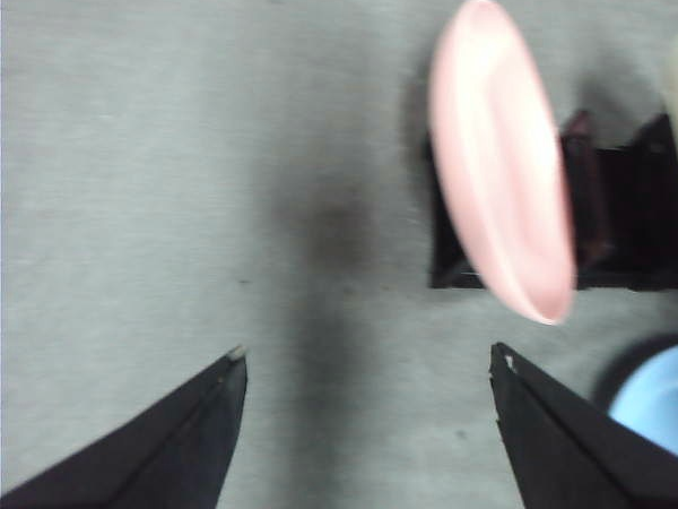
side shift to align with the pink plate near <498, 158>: Right: 3.6 inches
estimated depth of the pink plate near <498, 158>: 14.6 inches
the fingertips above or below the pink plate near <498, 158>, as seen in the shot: Below
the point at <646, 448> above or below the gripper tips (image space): Below
